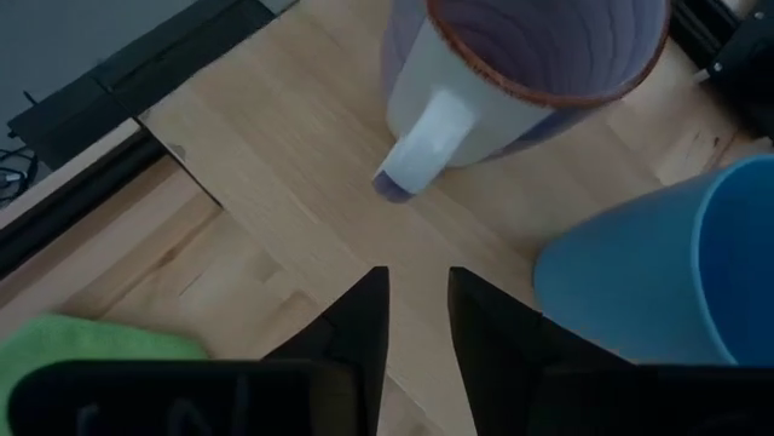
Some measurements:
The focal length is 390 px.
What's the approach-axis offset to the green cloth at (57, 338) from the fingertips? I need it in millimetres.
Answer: Around 127 millimetres
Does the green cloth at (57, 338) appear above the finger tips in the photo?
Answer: No
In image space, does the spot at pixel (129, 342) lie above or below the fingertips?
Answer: Below
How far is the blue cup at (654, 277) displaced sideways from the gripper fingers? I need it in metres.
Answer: 0.072 metres right
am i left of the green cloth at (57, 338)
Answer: No
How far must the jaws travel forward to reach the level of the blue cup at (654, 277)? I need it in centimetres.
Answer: Around 1.1 centimetres
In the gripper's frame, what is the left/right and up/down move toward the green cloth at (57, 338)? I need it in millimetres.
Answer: 241 millimetres left and 112 millimetres down
